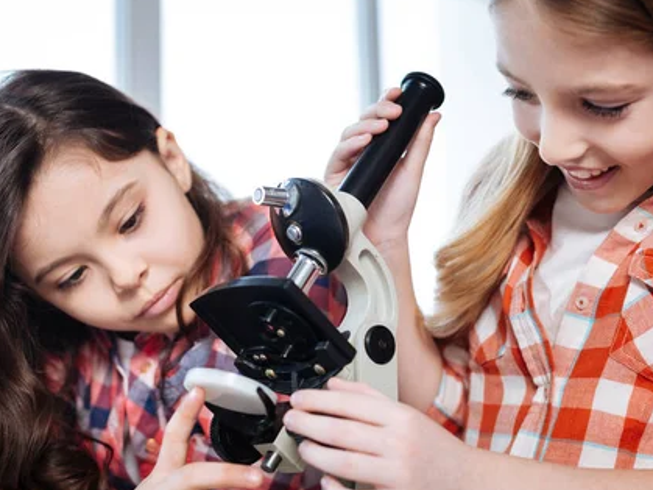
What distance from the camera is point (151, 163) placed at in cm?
131

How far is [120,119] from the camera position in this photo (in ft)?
4.35

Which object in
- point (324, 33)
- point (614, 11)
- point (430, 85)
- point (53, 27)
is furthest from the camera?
point (324, 33)

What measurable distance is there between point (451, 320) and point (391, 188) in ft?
0.59

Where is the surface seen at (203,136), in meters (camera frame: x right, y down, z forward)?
(-0.33, -0.29, 2.73)

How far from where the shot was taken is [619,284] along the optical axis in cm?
109

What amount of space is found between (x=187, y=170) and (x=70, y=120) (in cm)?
17

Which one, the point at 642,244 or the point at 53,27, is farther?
the point at 53,27

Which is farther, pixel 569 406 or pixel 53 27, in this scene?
pixel 53 27

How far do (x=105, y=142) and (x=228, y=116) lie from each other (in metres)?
1.60

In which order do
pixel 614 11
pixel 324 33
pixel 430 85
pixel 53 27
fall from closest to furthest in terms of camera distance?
pixel 614 11
pixel 430 85
pixel 53 27
pixel 324 33

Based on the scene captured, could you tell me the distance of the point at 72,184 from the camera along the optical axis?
1.22 m

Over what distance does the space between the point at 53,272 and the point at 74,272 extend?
2cm

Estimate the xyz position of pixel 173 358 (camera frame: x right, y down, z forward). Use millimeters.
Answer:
(-202, 149, 1343)

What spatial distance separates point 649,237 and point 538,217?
19 centimetres

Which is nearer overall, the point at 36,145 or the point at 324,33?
the point at 36,145

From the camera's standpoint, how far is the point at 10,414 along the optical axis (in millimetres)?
1273

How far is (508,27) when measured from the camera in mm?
1003

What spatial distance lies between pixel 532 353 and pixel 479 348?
10 centimetres

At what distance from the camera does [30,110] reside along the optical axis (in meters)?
1.28

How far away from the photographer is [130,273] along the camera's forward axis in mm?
1206

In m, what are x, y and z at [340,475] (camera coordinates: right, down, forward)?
(0.01, 0.18, 0.80)

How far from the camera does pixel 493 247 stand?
4.02 ft
